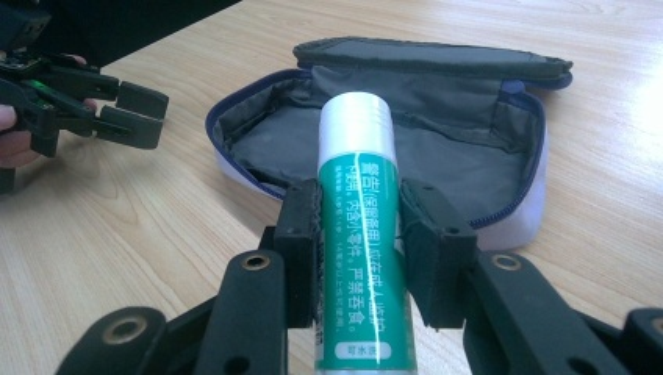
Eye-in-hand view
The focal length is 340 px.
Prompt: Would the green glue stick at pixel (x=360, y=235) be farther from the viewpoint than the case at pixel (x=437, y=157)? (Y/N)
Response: N.

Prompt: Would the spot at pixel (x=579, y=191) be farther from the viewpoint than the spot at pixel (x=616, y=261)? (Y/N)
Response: Y.

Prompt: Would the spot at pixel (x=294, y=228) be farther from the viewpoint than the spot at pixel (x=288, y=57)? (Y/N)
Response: N.

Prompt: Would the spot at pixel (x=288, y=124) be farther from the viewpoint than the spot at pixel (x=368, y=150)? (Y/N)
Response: Y.

